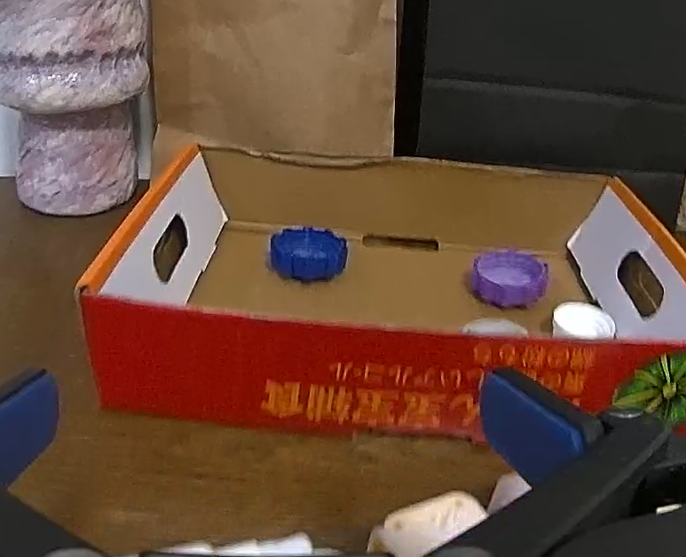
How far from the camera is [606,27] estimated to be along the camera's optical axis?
475mm

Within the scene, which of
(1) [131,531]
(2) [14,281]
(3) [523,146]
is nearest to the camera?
(1) [131,531]

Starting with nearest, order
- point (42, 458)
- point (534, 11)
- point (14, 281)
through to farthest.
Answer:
point (42, 458) → point (14, 281) → point (534, 11)

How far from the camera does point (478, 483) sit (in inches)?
11.99

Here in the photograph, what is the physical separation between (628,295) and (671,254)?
0.141ft

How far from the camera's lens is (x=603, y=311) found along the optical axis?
436mm

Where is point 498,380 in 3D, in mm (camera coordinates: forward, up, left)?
(135, -22, -33)

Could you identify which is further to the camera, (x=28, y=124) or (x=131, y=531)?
(x=28, y=124)

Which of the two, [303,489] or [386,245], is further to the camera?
[386,245]

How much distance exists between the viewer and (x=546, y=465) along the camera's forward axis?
4.46 inches

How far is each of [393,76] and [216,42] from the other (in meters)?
0.149

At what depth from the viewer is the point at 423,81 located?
488 mm

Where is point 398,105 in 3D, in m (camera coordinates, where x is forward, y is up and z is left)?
(0.551, 0.146, -0.048)

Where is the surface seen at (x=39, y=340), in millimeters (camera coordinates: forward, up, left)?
(371, -41, 182)

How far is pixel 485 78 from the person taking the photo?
19.29 inches

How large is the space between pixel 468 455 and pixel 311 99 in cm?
32.4

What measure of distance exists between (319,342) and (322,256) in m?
0.162

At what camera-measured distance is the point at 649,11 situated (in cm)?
46.8

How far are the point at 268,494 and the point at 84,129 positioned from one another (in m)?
0.344

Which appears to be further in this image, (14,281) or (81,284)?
(14,281)

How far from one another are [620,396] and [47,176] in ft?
1.480

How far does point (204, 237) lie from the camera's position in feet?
1.532

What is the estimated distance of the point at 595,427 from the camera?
10.4cm
